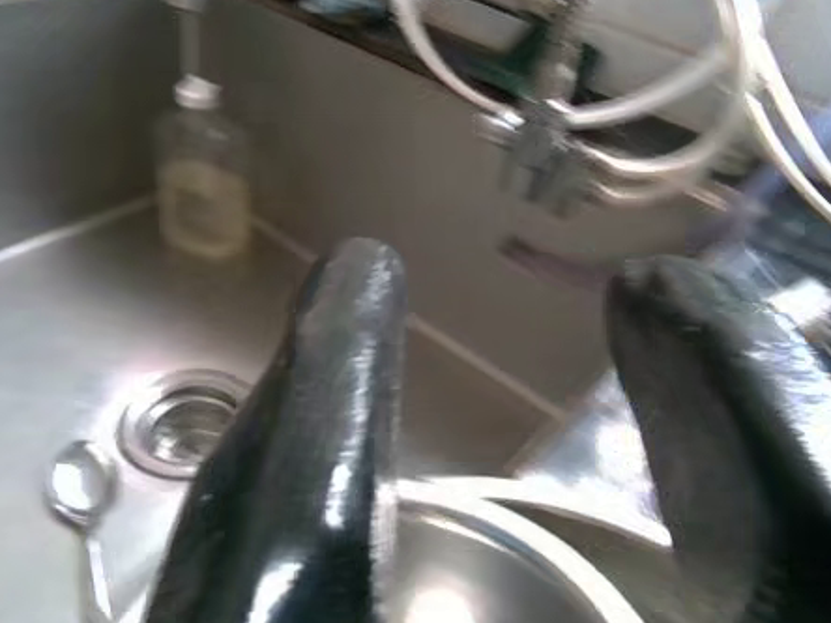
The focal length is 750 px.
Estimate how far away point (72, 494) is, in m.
0.481
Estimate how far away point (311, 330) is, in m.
0.074
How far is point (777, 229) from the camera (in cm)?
40.9
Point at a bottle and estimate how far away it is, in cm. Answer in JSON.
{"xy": [201, 143], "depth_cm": 63.9}
